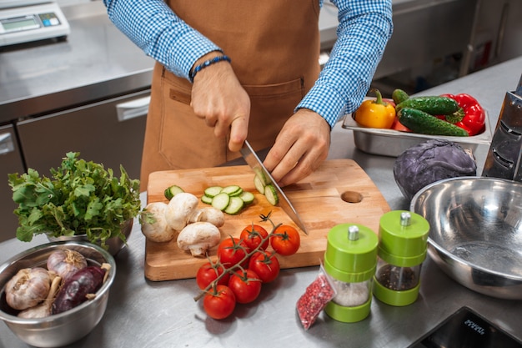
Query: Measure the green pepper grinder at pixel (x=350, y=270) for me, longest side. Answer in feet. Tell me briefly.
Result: Around 0.5ft long.
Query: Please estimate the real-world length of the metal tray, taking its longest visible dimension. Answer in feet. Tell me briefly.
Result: around 0.9ft
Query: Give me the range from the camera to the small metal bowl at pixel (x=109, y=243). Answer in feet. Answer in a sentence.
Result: It's 4.2ft away.
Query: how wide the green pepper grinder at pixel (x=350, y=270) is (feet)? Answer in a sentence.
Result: I'd put it at 0.2ft.
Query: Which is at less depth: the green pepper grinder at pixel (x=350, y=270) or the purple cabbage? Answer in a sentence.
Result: That's the green pepper grinder.
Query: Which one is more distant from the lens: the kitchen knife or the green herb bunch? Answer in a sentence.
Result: I think the kitchen knife.
